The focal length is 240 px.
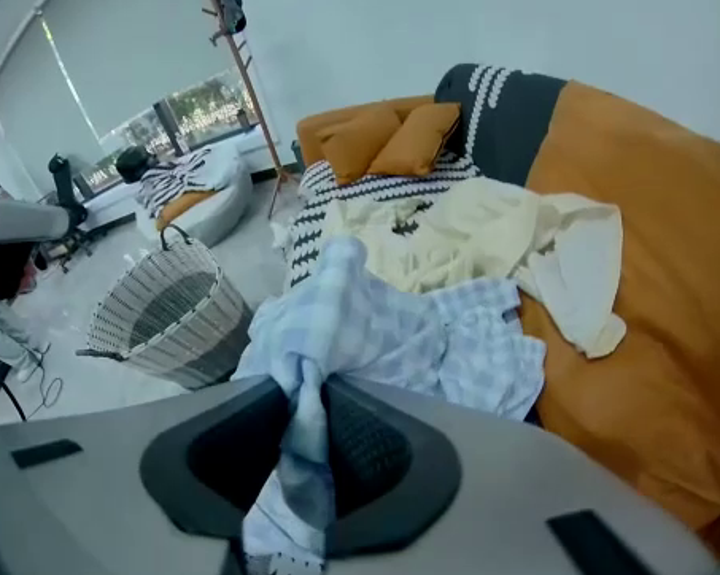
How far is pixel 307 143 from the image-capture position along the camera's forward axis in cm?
81.0

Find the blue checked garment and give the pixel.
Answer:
(434, 337)

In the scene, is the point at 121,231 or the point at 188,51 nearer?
the point at 188,51

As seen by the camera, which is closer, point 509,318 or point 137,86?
point 509,318

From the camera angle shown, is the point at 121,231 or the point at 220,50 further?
the point at 121,231

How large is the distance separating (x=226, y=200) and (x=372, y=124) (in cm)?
92.2

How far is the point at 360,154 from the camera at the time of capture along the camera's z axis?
0.64 meters

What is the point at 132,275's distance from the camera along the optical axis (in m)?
0.52

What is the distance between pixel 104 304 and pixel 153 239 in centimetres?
84.2

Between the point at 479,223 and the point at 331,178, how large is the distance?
0.54 meters

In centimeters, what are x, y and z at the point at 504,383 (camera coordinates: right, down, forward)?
(14.5, 9.6, 22.4)

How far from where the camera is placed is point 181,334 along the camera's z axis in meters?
0.38

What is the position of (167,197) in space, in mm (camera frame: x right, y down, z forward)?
(-1151, -533, 1090)

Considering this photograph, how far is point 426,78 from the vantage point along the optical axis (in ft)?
3.86

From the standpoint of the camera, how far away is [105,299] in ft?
1.47

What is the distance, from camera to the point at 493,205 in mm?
305

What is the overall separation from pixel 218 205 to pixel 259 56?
3.390ft

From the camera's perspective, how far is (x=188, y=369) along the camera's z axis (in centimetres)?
45.4
